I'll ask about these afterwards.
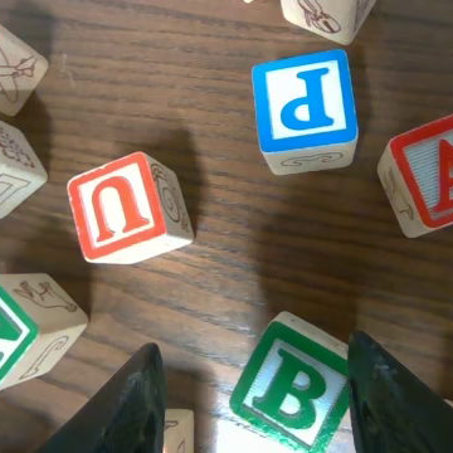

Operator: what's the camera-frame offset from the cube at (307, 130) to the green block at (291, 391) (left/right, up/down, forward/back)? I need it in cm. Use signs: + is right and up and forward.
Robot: -0.6, -7.6, -0.8
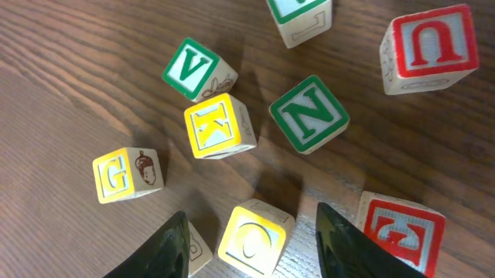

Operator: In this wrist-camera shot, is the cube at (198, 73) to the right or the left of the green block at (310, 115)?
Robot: left
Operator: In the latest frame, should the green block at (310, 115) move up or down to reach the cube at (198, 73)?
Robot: up
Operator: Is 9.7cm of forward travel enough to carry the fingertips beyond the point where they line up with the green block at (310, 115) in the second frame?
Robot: Yes.
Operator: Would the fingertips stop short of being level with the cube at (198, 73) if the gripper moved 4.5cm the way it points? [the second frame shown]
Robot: Yes.
